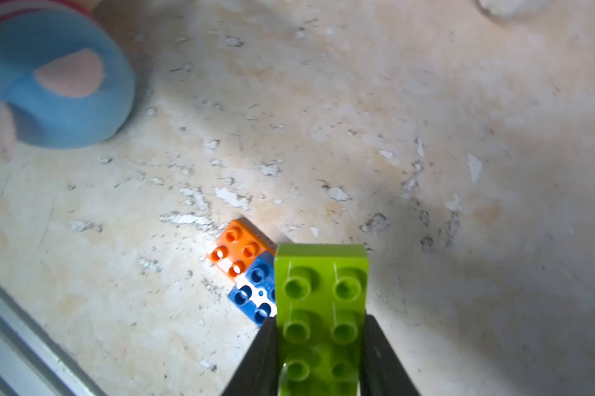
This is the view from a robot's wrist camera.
The gap from the gripper tips to the blue brick @ (x=253, y=291) is around 0.064 metres.
